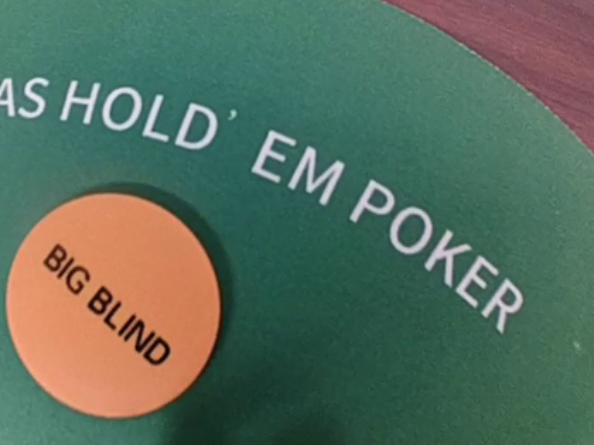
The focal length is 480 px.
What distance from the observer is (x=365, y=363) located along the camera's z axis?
0.101 metres

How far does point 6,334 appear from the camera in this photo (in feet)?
0.313

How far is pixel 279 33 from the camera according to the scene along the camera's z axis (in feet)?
0.356

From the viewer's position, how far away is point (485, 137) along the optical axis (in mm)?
110

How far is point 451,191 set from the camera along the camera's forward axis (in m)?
0.107

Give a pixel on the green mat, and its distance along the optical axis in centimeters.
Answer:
[393,377], 10.2 centimeters

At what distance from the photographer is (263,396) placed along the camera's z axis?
0.324ft

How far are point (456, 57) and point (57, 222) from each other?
0.103m

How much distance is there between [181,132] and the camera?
104mm

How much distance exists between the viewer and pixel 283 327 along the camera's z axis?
10.1 centimetres

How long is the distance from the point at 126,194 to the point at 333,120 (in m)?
0.049

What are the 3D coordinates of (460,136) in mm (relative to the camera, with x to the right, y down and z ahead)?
(39, -20, 109)

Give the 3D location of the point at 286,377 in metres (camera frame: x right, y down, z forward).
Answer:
(-0.002, 0.033, 0.100)

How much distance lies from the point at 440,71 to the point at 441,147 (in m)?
0.020

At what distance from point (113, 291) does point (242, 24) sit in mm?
69
